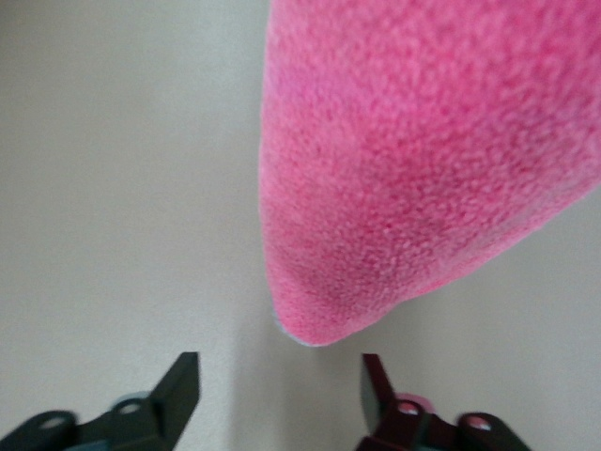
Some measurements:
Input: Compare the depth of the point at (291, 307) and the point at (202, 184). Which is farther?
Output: The point at (202, 184).
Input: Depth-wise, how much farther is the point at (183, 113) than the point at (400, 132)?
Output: Roughly 292 mm.
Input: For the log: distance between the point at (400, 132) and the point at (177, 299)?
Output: Roughly 275 mm.
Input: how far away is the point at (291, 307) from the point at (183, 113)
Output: Roughly 285 mm.
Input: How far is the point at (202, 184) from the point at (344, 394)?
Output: Roughly 229 mm.
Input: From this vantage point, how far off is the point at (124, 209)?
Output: Roughly 336 mm.
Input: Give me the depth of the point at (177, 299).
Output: Roughly 313 mm.
